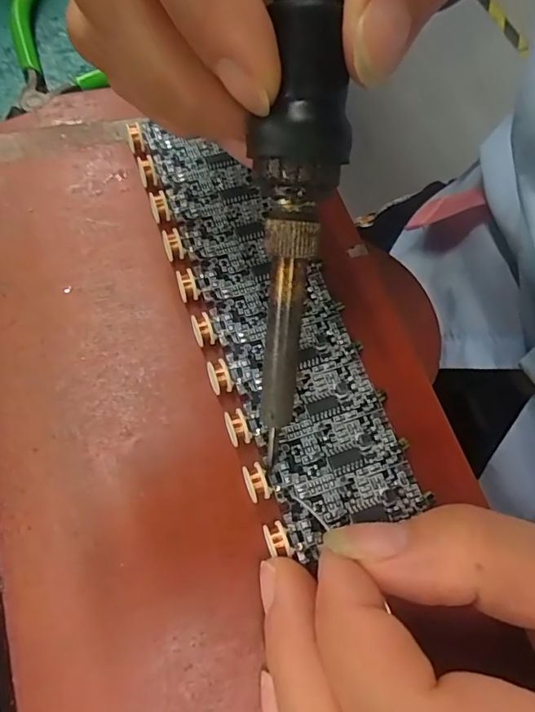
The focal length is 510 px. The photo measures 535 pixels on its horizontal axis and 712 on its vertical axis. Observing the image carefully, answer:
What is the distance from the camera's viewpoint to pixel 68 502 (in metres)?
0.13

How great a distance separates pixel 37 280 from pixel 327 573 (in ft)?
0.40

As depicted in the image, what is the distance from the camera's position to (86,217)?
0.17 meters

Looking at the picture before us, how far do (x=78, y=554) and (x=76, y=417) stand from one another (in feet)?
0.12

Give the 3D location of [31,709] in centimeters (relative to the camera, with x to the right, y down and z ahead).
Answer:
(-5.3, 8.0, 11.5)

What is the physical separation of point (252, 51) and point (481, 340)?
0.23 m

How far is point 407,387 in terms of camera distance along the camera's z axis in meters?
0.16

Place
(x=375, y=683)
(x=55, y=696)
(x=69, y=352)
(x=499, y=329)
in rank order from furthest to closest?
(x=499, y=329) → (x=69, y=352) → (x=55, y=696) → (x=375, y=683)

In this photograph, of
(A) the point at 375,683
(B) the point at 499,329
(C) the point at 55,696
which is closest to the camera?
(A) the point at 375,683

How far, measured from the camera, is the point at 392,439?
0.14m

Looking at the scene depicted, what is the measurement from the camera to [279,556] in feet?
0.41

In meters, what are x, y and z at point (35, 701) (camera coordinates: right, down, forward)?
(-0.053, 0.078, 0.116)

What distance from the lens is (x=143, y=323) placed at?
15.7cm

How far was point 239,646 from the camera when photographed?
4.88 inches

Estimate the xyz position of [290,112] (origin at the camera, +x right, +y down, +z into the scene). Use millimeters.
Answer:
(5, -50, 104)

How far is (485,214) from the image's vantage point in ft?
0.94

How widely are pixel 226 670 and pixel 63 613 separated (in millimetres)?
41

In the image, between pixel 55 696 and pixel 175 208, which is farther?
pixel 175 208

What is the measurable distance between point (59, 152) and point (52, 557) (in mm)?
135

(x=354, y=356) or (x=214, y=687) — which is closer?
(x=214, y=687)

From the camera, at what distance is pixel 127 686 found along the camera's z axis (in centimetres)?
11.8

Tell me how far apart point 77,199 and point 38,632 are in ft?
0.43
